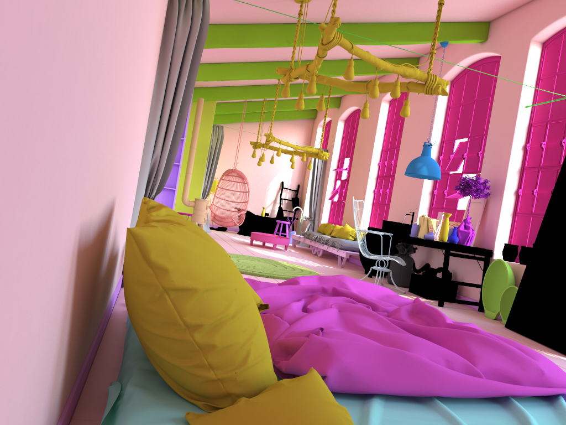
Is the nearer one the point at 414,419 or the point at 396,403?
the point at 414,419

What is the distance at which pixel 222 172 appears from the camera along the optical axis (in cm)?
1465

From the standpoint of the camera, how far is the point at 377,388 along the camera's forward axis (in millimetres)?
1807

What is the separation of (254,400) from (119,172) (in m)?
1.31

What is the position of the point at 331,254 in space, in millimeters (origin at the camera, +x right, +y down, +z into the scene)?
(1188, 876, 11909)

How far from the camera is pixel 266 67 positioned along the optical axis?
8.50 metres

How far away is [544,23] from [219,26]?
409cm

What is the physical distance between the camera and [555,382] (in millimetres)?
2247

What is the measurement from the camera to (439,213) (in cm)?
810

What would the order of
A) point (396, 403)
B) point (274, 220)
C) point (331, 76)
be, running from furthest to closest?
point (274, 220)
point (331, 76)
point (396, 403)

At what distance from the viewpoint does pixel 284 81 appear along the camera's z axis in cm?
571

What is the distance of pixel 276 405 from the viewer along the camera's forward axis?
1.38 metres

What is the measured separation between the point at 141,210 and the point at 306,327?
0.89 meters

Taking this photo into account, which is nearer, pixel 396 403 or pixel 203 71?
pixel 396 403

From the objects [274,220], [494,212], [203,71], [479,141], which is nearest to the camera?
[494,212]

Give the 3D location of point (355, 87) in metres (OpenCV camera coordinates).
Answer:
(0.81, -1.47, 5.53)

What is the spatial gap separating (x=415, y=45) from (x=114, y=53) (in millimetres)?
7718

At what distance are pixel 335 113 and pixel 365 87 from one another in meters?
8.11

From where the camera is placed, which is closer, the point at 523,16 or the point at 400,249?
the point at 523,16

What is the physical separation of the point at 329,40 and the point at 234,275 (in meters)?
3.21

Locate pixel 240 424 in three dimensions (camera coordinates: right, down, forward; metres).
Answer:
(-0.12, 0.56, 1.34)

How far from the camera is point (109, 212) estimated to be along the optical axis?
209cm

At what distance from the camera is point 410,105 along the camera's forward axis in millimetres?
9263
